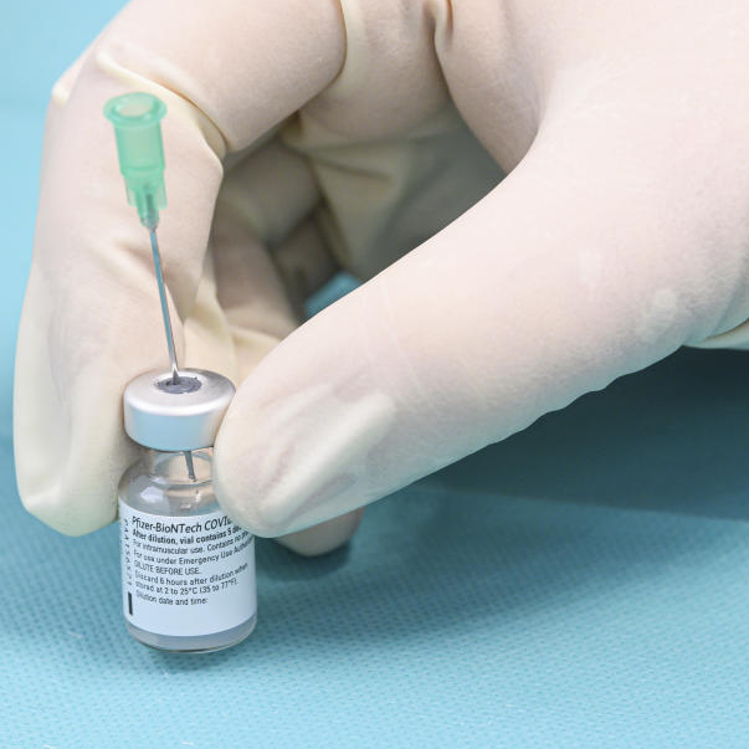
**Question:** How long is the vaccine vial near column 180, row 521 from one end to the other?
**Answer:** around 3.4 centimetres

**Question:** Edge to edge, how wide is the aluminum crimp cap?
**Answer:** around 1.3 centimetres

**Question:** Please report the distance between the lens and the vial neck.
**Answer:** around 28.4 centimetres

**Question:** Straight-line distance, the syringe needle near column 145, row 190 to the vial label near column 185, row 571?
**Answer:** around 4.7 centimetres

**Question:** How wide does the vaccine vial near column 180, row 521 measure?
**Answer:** around 1.6 centimetres

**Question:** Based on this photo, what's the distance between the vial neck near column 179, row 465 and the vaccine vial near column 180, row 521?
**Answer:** around 0.9 centimetres

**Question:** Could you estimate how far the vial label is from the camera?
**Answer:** around 28.1 centimetres

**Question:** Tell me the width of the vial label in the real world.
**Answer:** around 1.6 centimetres

